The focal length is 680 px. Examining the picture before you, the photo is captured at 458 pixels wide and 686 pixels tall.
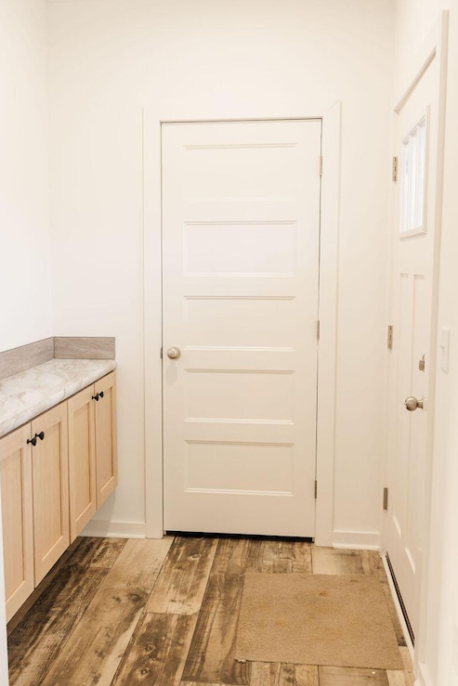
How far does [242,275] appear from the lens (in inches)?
132

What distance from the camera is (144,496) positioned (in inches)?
138

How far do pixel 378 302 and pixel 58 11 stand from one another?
2099mm

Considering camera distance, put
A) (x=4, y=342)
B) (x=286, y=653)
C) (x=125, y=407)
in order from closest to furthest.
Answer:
(x=286, y=653), (x=4, y=342), (x=125, y=407)

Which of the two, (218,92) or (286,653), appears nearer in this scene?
(286,653)

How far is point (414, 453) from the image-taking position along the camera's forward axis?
253 centimetres

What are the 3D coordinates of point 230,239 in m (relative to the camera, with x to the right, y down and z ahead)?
(0.01, -0.51, 3.34)

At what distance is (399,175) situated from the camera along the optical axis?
300 centimetres

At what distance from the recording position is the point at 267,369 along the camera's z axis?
11.1ft

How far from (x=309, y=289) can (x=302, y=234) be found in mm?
266

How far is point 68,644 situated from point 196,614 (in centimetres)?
51

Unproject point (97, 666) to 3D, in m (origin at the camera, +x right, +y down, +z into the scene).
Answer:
(-0.45, 1.11, 2.34)

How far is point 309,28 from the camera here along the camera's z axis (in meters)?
3.17

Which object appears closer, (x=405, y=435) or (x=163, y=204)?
(x=405, y=435)

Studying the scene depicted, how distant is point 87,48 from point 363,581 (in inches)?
110

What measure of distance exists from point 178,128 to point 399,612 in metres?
2.36

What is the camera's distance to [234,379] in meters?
3.41

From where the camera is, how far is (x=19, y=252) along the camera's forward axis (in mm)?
3048

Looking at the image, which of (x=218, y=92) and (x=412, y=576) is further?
(x=218, y=92)

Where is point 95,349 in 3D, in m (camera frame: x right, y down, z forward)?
(-0.68, 0.03, 3.44)

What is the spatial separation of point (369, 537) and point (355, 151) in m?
1.86

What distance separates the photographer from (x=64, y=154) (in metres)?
3.37

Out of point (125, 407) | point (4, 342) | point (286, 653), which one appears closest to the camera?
point (286, 653)
